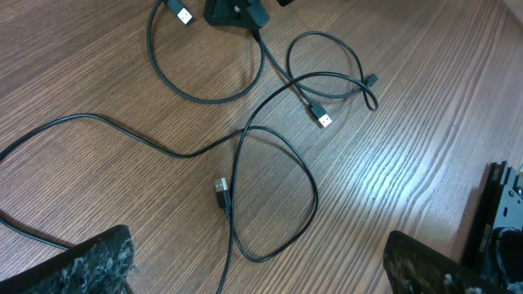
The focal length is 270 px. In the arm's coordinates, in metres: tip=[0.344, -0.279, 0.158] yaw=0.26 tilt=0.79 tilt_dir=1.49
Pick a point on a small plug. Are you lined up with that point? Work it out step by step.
Small plug: at (319, 111)
Where the gripper would land if lowered straight down: (203, 229)
Gap right in the picture ≈ 0.130 m
Gap up in the picture ≈ 0.138 m
Picture right, in the arm's axes = (cos(yaw), sin(yaw)) = (cos(0.26), sin(0.26)) = (0.966, 0.257)
Picture up, in the arm's axes = (-sin(yaw), cos(yaw)) = (-0.257, 0.966)
Move = gap right · picture right + gap up · picture up = 0.130 · (0.966, 0.257) + 0.138 · (-0.257, 0.966) = (0.090, 0.167) m
Goal = tip + move = (0.344, -0.279) + (0.090, 0.167) = (0.434, -0.112) m
Distance to move = √(0.090² + 0.167²) = 0.190 m
Lined up (within 0.02 m)? 0.190 ≥ 0.02, so no
